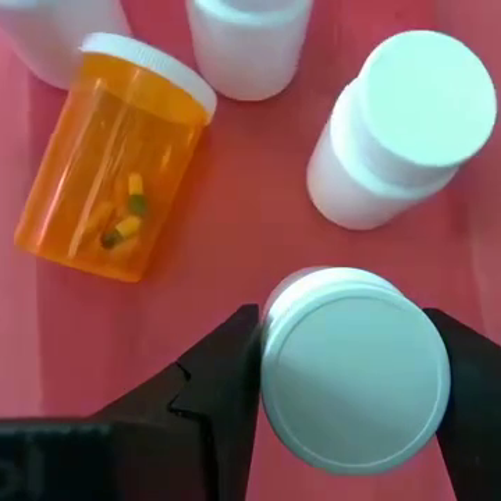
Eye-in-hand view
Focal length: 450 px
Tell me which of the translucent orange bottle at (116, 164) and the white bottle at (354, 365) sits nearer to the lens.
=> the white bottle
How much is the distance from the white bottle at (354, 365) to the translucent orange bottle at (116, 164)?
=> ~3.9 in
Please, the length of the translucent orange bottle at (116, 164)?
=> ~2.6 in
